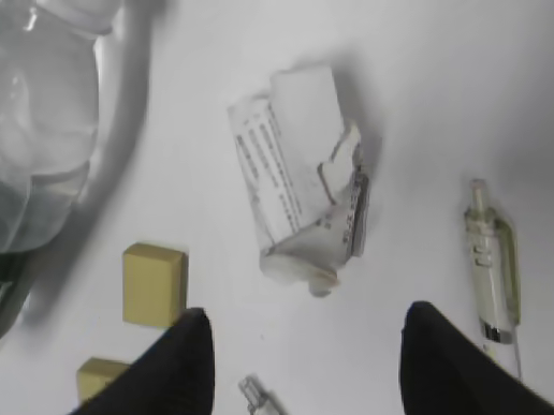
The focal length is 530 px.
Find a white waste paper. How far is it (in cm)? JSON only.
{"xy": [297, 149], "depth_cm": 16.4}
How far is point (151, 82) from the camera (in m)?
0.191
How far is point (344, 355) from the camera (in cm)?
22.2
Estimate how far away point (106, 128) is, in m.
0.201
